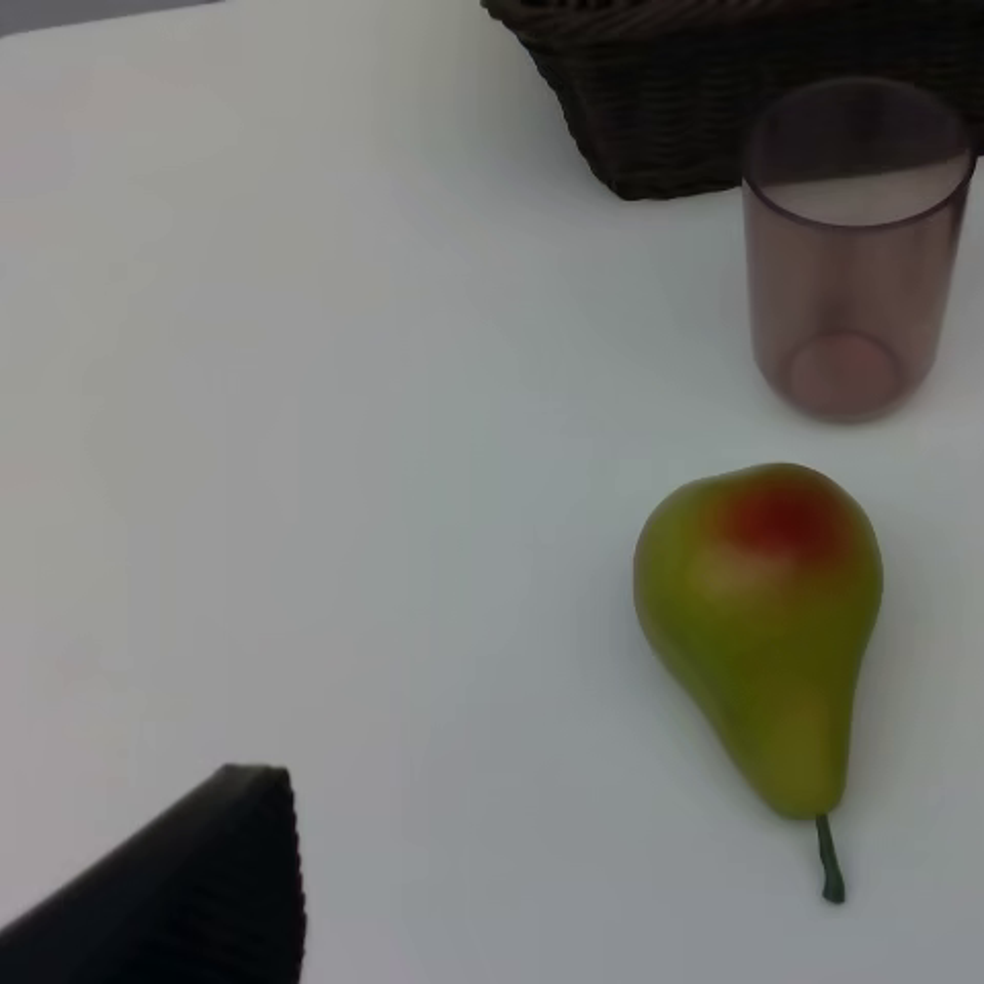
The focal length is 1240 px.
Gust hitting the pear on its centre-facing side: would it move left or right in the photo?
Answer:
Right.
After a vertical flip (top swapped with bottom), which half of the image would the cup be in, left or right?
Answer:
Right.
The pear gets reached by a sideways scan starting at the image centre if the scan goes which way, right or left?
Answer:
Right.
